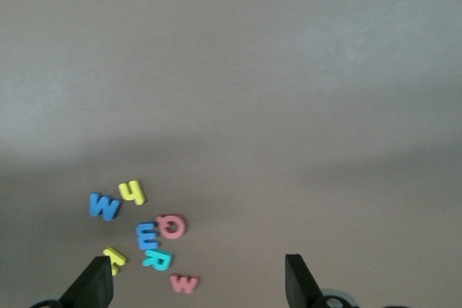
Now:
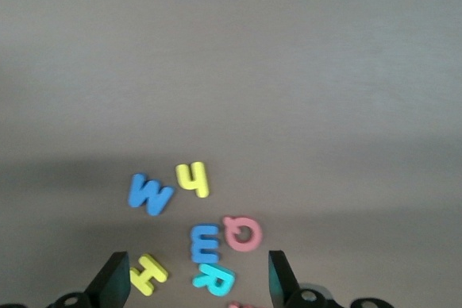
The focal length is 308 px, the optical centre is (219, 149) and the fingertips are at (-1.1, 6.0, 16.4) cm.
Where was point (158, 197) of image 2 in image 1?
[109, 207]
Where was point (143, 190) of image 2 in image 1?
[98, 203]
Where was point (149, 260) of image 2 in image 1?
[111, 251]
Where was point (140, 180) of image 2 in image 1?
[96, 197]
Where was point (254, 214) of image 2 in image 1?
[177, 212]
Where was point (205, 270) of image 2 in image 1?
[150, 254]
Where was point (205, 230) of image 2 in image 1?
[145, 227]
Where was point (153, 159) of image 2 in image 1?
[103, 181]
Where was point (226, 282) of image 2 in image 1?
[165, 261]
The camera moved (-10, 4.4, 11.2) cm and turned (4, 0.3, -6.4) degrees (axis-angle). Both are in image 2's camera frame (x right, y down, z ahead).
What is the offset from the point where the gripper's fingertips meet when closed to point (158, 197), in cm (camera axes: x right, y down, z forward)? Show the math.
Same point in image 1: (109, 207)
Lens distortion: small
Without the rotation = (109, 207) rotated by (-4, -0.3, 6.4) degrees = (98, 217)
Disparity in x = 98 - 158 = -60 px
Pixels from centre = 98 - 219 = -121 px
Depth = (focal length * move right - pixels from centre * move ahead) / disparity = (308 * (-10) - (-121) * 11.2) / (-60) = (-3080 - (-1355.2)) / (-60) = -1724.8 / (-60) = 28.7 cm
Right of the camera = (x - centre x) * depth / focal length = (158 - 219) * 28.7 / 308 = -5.7 cm
Down from the camera = (y - centre y) * depth / focal length = (197 - 149) * 28.7 / 308 = 4.5 cm
Offset = (right, down, depth) - fingertips = (-5.7, 4.5, 28.7) - (-1.1, 6.0, 16.4) = (-4.6, -1.5, 12.3) cm
If I closed now, would that point be between the fingertips? no
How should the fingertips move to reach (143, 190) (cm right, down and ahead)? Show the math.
Same point in image 1: (98, 203)
Lens distortion: small
Without the rotation = (98, 203) rotated by (-4, -0.3, 6.4) degrees = (88, 211)
Disparity in x = 88 - 143 = -55 px
Pixels from centre = 88 - 219 = -131 px
Depth = (focal length * move right - pixels from centre * move ahead) / disparity = (308 * (-10) - (-131) * 11.2) / (-55) = (-3080 - (-1467.2)) / (-55) = -1612.8 / (-55) = 29.3 cm
Right of the camera = (x - centre x) * depth / focal length = (143 - 219) * 29.3 / 308 = -7.2 cm
Down from the camera = (y - centre y) * depth / focal length = (190 - 149) * 29.3 / 308 = 3.9 cm
Offset = (right, down, depth) - fingertips = (-7.2, 3.9, 29.3) - (-1.1, 6.0, 16.4) = (-6.1, -2.1, 12.9) cm
If I closed now, would that point be between the fingertips? no
